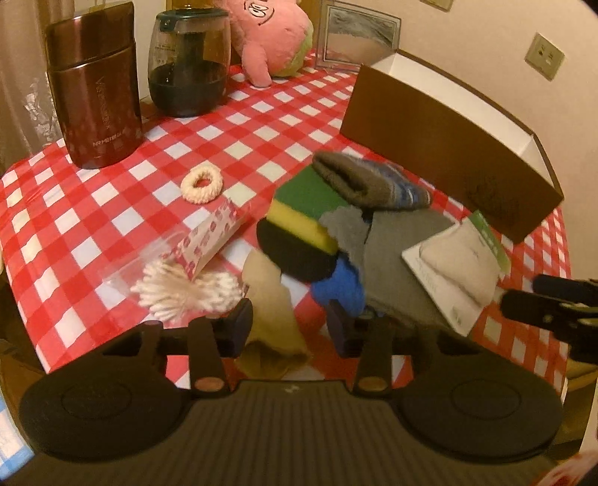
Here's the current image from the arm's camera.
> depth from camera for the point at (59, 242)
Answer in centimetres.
In camera coordinates, the point at (59, 242) has a depth of 21 centimetres.
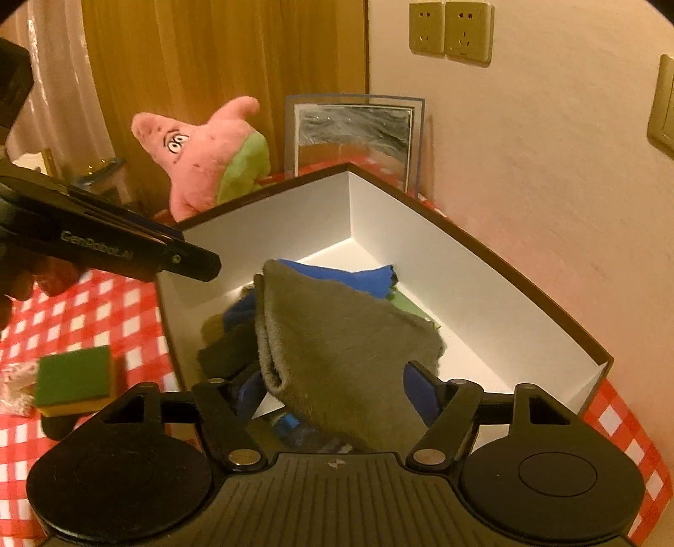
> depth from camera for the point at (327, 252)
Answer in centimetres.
In camera coordinates, the point at (327, 252) has a depth of 41 centimetres.
